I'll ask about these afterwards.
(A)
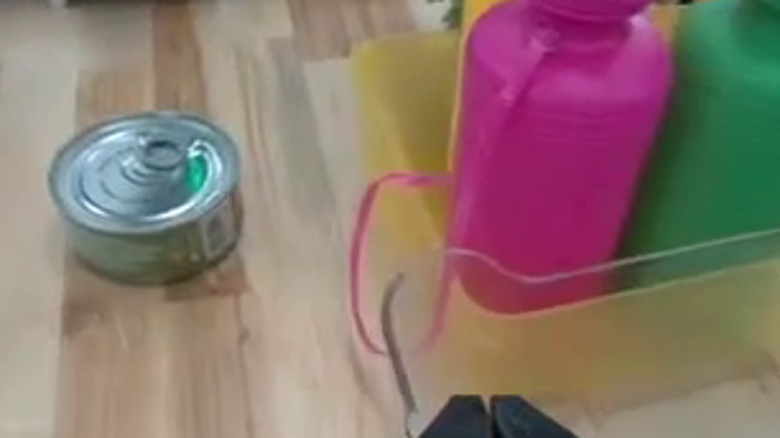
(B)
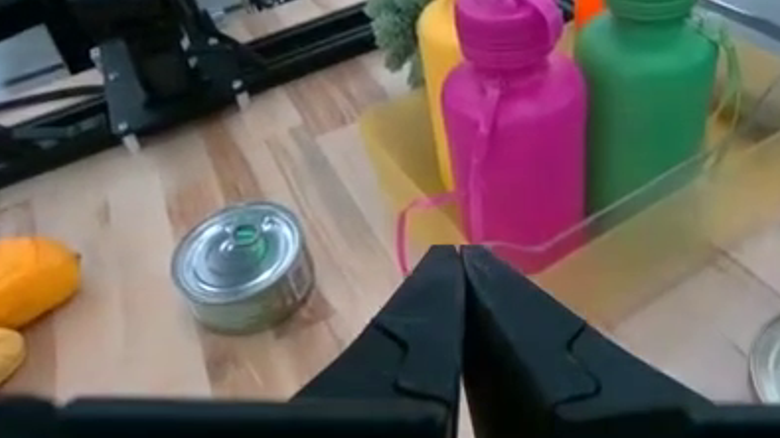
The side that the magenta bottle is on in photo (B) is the right.
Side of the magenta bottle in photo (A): right.
